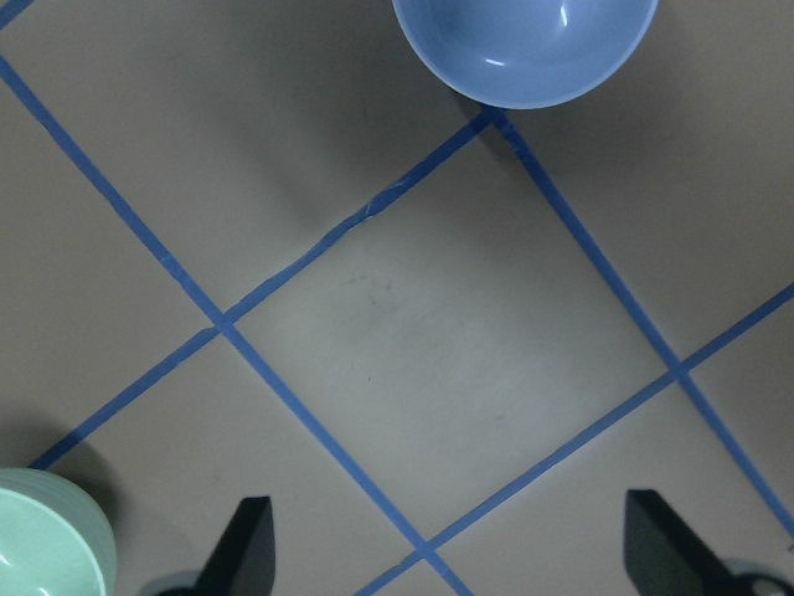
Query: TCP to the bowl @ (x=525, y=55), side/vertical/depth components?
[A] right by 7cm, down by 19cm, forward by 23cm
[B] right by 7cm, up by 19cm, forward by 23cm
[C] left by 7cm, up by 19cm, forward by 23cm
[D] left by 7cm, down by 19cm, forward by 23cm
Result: [B]
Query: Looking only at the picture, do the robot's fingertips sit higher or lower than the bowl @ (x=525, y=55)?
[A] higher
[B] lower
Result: [B]
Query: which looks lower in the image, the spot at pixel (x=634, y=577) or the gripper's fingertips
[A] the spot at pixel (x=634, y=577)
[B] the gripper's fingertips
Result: [A]
